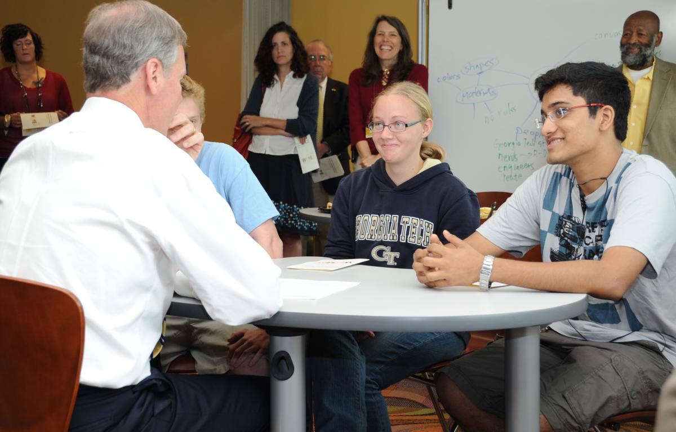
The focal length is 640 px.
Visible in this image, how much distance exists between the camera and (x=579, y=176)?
5.98ft

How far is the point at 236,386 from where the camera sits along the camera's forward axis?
1424mm

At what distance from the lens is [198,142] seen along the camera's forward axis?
203cm

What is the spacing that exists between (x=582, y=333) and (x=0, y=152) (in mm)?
4639

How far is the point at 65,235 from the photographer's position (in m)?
1.13

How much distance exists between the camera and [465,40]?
4.15m

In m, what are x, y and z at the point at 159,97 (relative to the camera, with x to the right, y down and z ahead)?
(-0.39, -0.26, 1.40)

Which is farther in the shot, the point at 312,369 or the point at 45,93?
the point at 45,93

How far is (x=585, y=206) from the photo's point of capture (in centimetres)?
179

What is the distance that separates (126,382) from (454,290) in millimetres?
759

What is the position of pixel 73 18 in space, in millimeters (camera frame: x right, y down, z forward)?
(-2941, -2192, 7168)

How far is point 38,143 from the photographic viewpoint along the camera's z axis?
3.97 feet

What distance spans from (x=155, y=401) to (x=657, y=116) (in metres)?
2.92

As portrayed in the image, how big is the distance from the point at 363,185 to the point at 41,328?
1519mm

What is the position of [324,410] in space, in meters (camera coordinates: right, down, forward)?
(-0.03, 0.49, 1.61)

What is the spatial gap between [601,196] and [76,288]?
134 cm

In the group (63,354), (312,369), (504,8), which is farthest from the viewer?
(504,8)

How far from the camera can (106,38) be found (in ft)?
4.39

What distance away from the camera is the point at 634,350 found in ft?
5.30

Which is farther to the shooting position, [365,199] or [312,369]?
[365,199]

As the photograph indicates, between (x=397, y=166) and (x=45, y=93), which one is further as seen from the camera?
(x=45, y=93)

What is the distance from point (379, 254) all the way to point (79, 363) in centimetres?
130

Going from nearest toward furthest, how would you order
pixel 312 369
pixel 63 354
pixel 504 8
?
1. pixel 63 354
2. pixel 312 369
3. pixel 504 8
